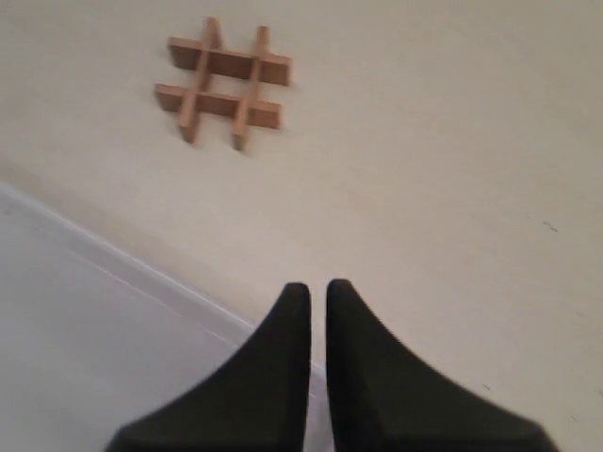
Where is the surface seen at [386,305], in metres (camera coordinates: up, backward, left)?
(-0.059, -0.277, -0.051)

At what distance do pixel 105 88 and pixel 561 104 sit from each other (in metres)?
0.310

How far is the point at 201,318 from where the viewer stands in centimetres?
26.4

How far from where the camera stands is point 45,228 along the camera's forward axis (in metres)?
0.265

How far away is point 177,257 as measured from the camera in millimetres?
271

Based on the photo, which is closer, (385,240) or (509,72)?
(385,240)

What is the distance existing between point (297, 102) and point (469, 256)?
0.487ft

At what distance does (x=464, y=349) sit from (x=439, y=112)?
0.861 feet

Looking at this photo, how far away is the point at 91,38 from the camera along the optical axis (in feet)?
0.989

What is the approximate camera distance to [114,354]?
0.254 metres

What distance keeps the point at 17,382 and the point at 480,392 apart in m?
0.256

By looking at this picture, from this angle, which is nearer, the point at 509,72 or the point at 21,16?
the point at 21,16

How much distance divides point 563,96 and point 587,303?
0.145 meters

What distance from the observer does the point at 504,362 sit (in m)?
0.277

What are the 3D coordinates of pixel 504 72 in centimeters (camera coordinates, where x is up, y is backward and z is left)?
(9.6, -33.4, -14.6)

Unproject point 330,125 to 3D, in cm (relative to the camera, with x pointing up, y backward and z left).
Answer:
(5.4, -30.5, -2.0)

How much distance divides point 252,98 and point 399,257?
0.439 ft

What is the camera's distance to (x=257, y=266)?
0.905 ft

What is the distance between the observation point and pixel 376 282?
0.282 m

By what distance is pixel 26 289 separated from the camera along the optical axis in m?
0.256
